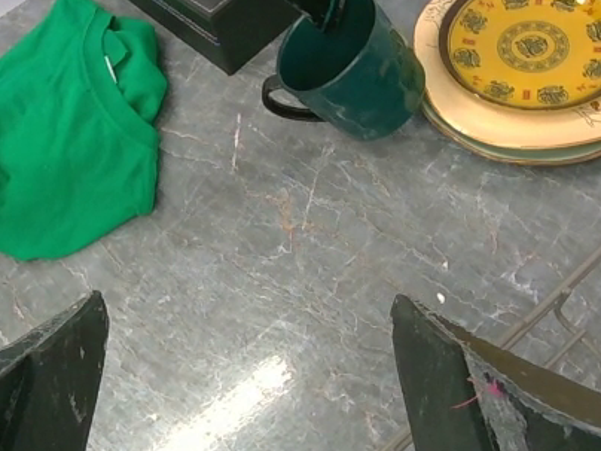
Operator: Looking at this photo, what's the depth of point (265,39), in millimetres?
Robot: Point (265,39) sits about 580 millimetres away.
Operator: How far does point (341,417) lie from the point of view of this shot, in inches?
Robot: Maybe 16.3 inches.
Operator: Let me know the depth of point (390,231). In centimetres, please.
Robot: Somewhere near 47.3 centimetres.
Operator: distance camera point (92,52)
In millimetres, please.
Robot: 555 millimetres from the camera.
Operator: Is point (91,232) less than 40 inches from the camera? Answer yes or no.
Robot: Yes.
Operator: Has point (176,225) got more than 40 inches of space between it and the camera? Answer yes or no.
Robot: No.
